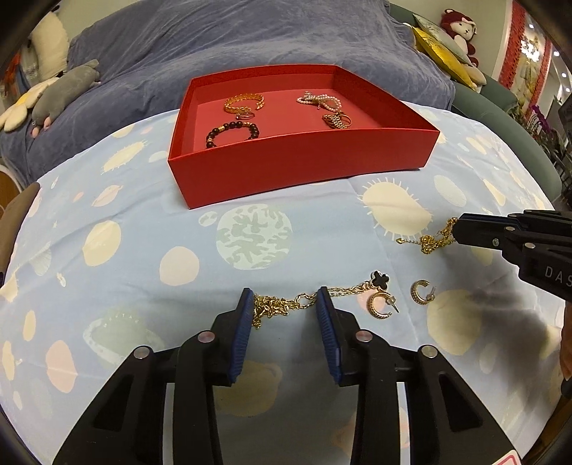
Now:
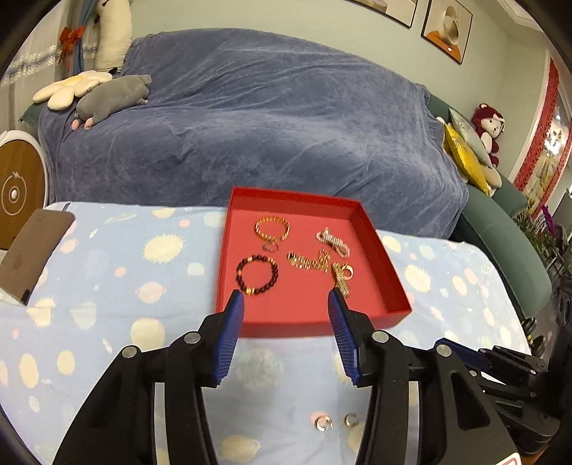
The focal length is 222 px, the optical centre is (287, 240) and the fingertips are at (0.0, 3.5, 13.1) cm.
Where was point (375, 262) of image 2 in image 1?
[375, 105]
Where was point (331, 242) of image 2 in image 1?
[316, 100]
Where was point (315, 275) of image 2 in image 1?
[304, 121]
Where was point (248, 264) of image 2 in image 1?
[220, 133]
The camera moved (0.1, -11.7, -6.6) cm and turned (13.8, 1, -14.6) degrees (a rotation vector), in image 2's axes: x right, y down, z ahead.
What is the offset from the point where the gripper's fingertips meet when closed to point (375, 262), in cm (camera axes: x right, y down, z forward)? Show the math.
In image 1: (375, 105)
Lens distortion: too large to triangulate
Depth by eye ≈ 34.3 cm
Right of the camera ≈ 14.5 cm
Down from the camera ≈ 3.6 cm
From the fingertips = (right, down, depth) − fingertips = (14.5, 3.6, 34.3) − (0.0, 3.5, 13.1) = (14.5, 0.1, 21.2) cm
Between the fingers? no
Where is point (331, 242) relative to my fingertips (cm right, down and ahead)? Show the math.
In image 1: (316, 100)
Lens distortion: too large to triangulate
Depth by eye ≈ 37.3 cm
Right of the camera = (x − centre x) × depth / focal length = (331 − 287) × 37.3 / 222 = 7.4 cm
Down from the camera = (y − centre y) × depth / focal length = (242 − 240) × 37.3 / 222 = 0.3 cm
From the fingertips = (right, down, depth) − fingertips = (7.4, 0.3, 37.3) − (0.0, 3.5, 13.1) = (7.4, -3.2, 24.2) cm
Between the fingers? no
